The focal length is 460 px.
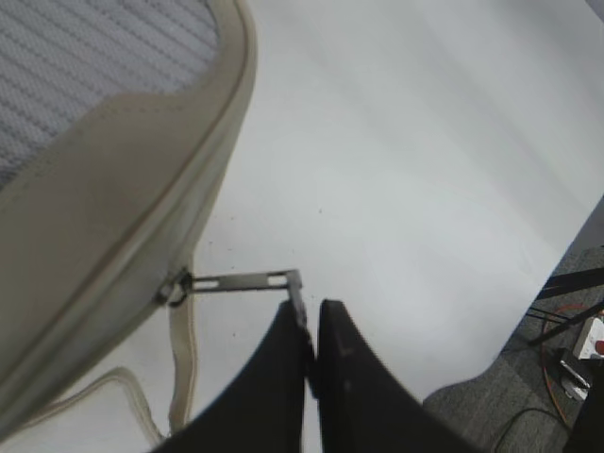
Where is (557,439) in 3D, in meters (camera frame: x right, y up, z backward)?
(0.627, -0.561, -1.149)

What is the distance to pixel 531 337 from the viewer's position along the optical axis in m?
1.21

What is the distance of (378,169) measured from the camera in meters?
0.33

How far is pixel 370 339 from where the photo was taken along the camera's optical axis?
290 mm

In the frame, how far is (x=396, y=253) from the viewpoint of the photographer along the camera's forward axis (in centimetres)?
31.5

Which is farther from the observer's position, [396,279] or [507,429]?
[507,429]

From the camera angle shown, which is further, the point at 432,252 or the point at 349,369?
the point at 432,252

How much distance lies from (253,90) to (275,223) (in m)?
0.09

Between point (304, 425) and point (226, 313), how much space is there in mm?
75

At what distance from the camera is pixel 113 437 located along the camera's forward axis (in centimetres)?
22.4

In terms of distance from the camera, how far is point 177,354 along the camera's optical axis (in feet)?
0.80

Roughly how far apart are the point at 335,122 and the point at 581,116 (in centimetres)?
26.2

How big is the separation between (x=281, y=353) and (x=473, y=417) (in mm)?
1156

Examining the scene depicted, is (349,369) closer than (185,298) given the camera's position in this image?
Yes

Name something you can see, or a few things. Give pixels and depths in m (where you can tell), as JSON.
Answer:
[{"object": "zipper slider", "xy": [174, 286]}, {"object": "loose cream strap", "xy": [179, 368], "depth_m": 0.243}]

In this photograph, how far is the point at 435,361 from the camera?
30.4cm

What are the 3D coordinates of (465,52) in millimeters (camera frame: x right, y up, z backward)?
(139, 135, -398)

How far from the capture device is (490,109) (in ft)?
1.28
